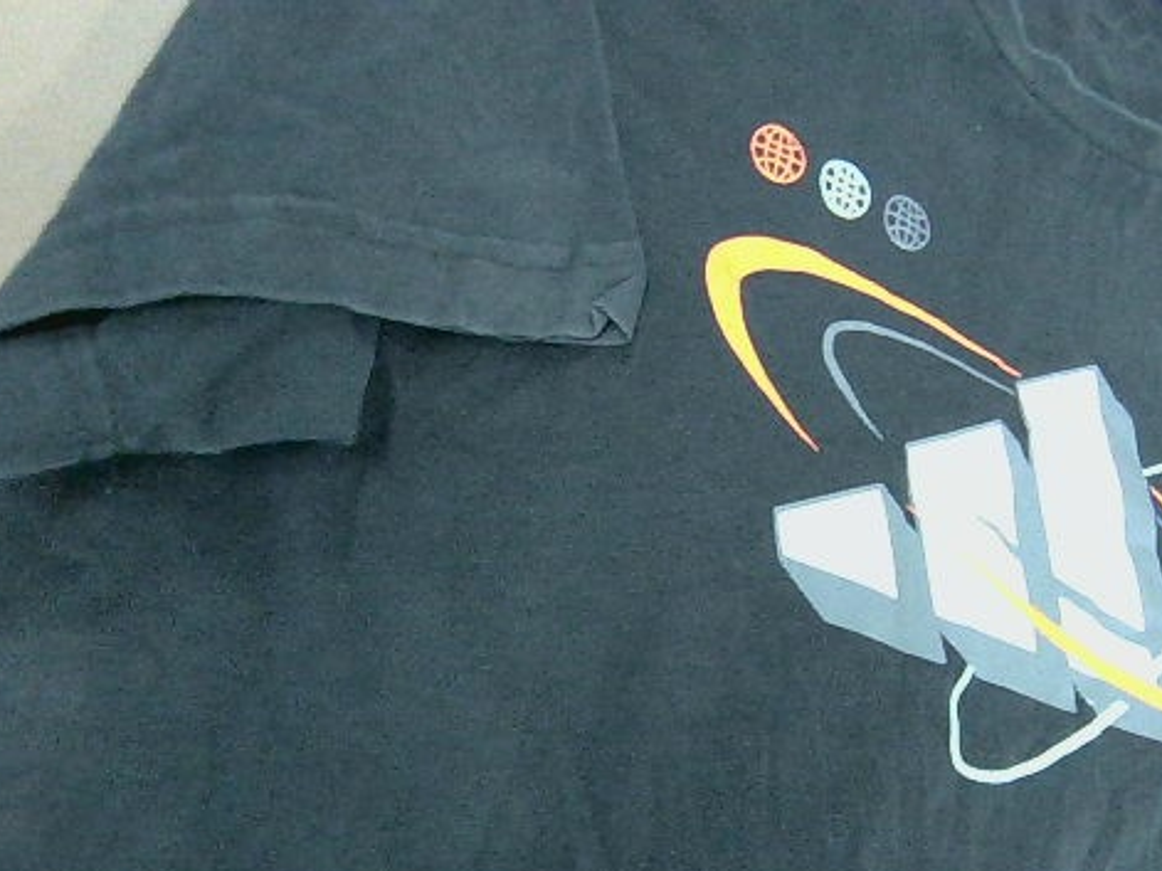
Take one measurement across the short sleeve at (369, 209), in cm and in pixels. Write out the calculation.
Actual size ≈ 13.3 cm
Edges: (33, 247), (621, 181)
Size in the image = √((621 − 33)² + (247 − 181)²) = 592 px
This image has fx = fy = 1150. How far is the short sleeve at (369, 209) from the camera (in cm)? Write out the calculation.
Distance from the camera = focal length × actual size ÷ size in the image = 1150 × 13.3 ÷ 592 = 25.8 cm
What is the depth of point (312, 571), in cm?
24.5
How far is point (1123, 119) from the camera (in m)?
0.39
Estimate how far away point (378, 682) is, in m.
0.25
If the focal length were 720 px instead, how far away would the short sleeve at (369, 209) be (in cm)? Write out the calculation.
Distance from the camera = focal length × actual size ÷ size in the image = 720 × 13.3 ÷ 592 = 16.2 cm
